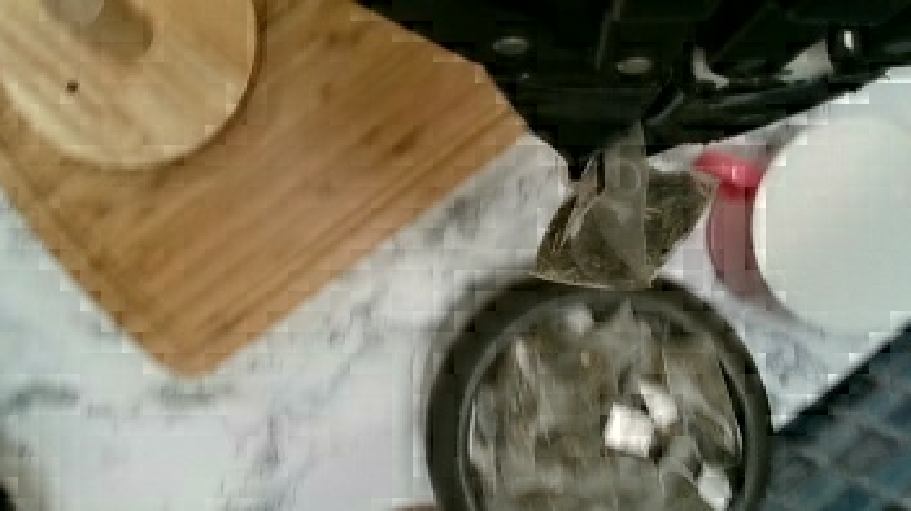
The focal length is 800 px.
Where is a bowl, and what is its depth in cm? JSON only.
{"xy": [455, 429], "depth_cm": 35.5}
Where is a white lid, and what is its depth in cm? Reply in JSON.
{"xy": [855, 221], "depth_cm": 41.8}
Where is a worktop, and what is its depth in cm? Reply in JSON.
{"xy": [271, 429], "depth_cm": 49.5}
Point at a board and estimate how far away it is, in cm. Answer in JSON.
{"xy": [284, 195], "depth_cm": 47.2}
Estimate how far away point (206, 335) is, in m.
0.473
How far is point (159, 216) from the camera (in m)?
0.468
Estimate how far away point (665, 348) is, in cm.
35.2
